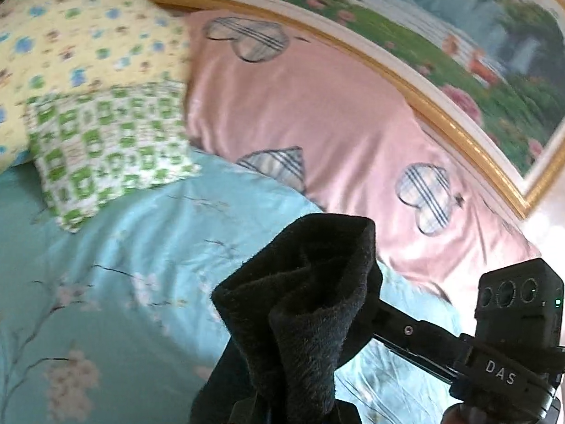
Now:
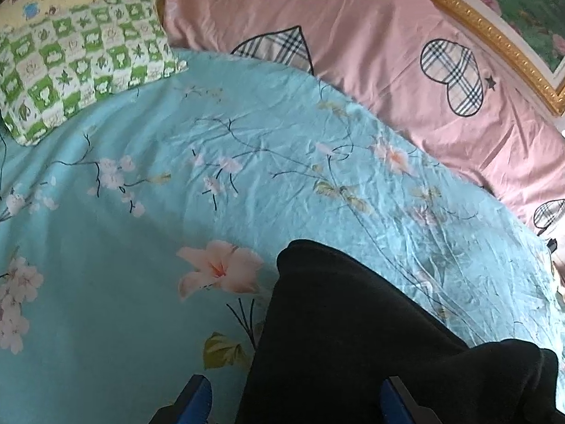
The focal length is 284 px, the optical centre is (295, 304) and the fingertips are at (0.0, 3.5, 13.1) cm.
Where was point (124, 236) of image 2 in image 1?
[156, 349]
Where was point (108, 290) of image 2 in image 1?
[149, 390]
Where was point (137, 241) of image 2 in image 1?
[165, 355]
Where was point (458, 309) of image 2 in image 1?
[389, 414]
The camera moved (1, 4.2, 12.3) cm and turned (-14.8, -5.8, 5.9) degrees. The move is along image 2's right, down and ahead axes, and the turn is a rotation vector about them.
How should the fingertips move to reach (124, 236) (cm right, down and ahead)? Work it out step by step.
Match in image 1: (156, 349)
Lens distortion: too large to triangulate
Estimated depth ≈ 18.9 cm
Right of the camera ≈ -13.4 cm
Down from the camera ≈ -5.3 cm
From the fingertips = (right, down, depth) - fingertips = (-13.4, -5.3, 18.9) - (0.0, 3.5, 13.1) = (-13.4, -8.8, 5.8) cm
Would closing now pinch that exact spot? no
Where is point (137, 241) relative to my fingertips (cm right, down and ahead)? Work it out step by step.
Match in image 1: (165, 355)
Lens distortion: too large to triangulate
Estimated depth ≈ 19.2 cm
Right of the camera ≈ -12.2 cm
Down from the camera ≈ -4.9 cm
From the fingertips = (right, down, depth) - fingertips = (-12.2, -4.9, 19.2) - (0.0, 3.5, 13.1) = (-12.2, -8.4, 6.1) cm
Would closing now pinch that exact spot? no
